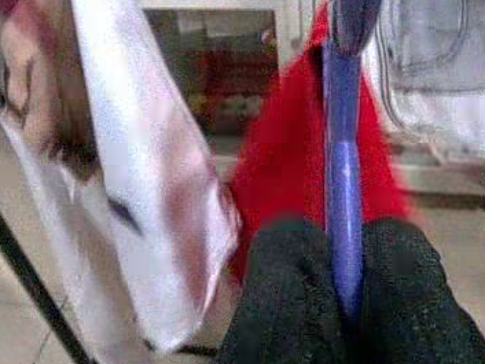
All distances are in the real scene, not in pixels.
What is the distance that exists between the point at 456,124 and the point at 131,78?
222 millimetres

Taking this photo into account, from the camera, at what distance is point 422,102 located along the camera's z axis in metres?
0.39

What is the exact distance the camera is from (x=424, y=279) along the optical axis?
0.07m

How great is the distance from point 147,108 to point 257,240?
216mm

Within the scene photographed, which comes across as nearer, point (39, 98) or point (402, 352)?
point (402, 352)

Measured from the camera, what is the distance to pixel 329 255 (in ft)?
0.26

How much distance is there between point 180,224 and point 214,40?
62.5 cm

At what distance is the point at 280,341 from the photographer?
0.06m

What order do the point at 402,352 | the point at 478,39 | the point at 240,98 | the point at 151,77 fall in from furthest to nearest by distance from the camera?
the point at 240,98 > the point at 478,39 > the point at 151,77 > the point at 402,352

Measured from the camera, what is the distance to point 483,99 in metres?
0.39

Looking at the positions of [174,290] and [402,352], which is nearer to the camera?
[402,352]

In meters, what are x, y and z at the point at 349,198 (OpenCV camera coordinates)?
(0.017, 0.003, 0.085)

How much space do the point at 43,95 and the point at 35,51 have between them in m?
0.03

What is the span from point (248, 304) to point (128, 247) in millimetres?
277

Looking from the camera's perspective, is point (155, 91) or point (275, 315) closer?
point (275, 315)

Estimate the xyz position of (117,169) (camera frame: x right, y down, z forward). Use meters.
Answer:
(-0.065, -0.006, 0.304)

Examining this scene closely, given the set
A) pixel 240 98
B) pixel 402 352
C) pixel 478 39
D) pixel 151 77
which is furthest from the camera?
pixel 240 98

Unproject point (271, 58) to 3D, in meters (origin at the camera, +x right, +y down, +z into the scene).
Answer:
(0.048, -0.199, 0.908)

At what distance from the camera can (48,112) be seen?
33.0 cm

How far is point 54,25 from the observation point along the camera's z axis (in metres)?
0.30

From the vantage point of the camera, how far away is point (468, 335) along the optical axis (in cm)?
6.3

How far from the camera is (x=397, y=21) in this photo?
1.261ft

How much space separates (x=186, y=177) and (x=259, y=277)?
0.832 ft
